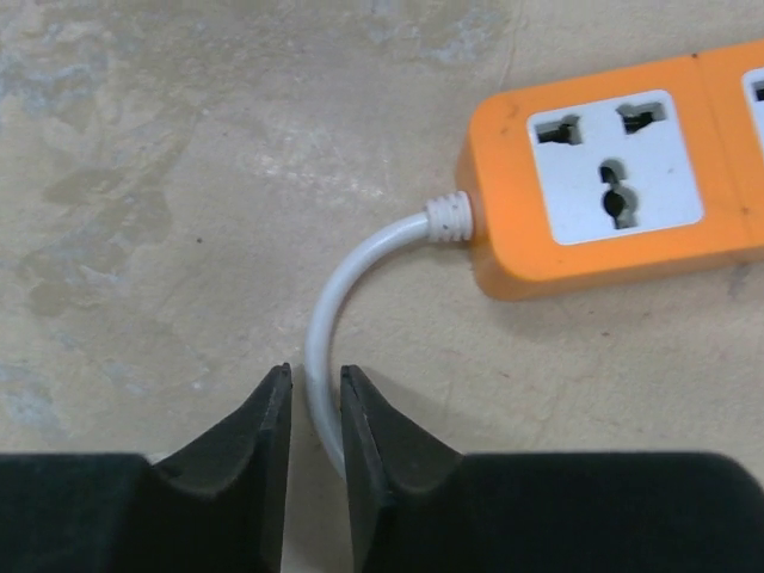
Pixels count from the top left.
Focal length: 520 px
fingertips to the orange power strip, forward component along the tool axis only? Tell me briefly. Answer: Around 1.9 cm to go.
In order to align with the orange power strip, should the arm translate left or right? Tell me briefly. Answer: Right, that's it.
